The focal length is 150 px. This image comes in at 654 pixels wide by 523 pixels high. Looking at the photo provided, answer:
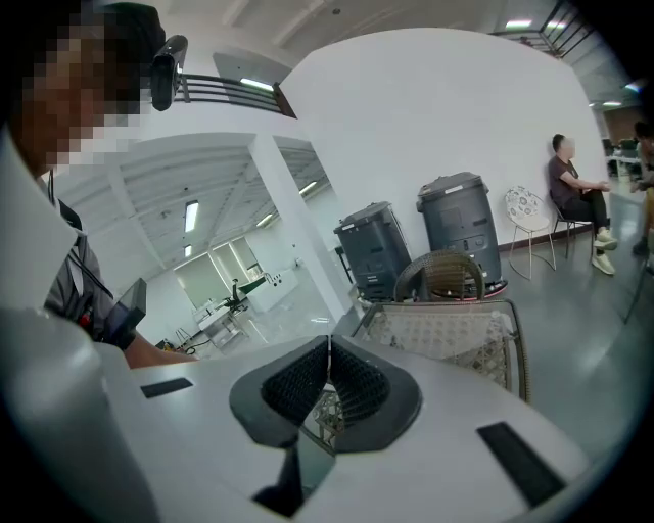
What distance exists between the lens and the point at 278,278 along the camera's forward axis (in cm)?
467.7

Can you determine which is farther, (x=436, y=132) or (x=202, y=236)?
(x=202, y=236)

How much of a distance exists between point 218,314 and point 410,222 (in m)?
3.890

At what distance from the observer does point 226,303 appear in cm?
493.0

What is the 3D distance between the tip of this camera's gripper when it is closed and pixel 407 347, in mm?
549

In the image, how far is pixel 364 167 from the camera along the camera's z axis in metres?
1.864

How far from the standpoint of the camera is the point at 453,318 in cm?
48.0

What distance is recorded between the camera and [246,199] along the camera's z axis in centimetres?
358.0

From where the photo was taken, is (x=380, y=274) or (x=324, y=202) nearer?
(x=380, y=274)

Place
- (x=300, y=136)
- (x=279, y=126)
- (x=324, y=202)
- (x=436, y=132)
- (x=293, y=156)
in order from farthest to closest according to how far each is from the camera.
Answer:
(x=324, y=202), (x=293, y=156), (x=300, y=136), (x=279, y=126), (x=436, y=132)

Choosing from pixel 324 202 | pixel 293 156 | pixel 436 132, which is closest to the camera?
pixel 436 132

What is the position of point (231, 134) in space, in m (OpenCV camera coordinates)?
(-0.979, -1.267, 1.137)

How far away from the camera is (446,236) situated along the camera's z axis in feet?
3.582

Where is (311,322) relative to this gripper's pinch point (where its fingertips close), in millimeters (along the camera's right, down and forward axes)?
(-331, 1066, 2616)

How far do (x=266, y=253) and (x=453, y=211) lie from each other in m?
6.213

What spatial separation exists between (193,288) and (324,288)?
18.680 ft

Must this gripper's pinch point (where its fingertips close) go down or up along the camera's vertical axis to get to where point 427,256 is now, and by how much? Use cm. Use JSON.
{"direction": "up", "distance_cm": 8.2}

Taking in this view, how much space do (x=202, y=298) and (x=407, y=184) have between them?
6.899 m

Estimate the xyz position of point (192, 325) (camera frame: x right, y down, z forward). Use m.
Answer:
(-4.850, 2.275, 4.212)

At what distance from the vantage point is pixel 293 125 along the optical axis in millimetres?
1825

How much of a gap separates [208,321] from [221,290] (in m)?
3.386

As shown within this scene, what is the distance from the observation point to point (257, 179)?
9.254 feet

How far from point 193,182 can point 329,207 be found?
4.284 metres

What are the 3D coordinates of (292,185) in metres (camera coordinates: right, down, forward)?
(-0.417, -0.858, 1.631)

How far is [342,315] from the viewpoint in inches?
76.18

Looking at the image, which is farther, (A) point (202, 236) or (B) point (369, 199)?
(A) point (202, 236)

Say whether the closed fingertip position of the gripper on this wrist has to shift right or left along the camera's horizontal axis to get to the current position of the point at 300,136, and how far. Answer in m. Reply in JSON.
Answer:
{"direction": "left", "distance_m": 0.412}
